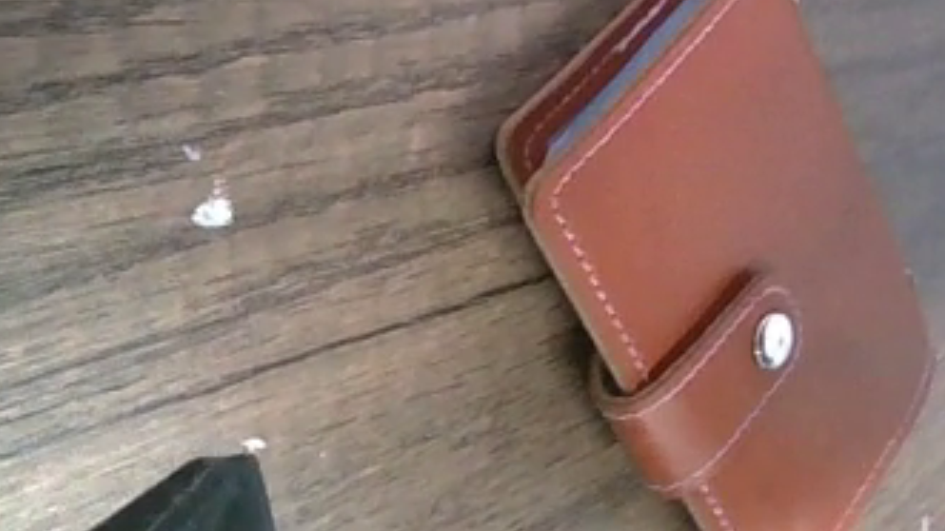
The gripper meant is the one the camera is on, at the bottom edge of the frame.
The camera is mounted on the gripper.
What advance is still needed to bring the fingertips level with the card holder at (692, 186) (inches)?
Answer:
Roughly 3.3 in.
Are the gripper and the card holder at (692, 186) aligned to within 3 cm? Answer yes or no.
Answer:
Yes.
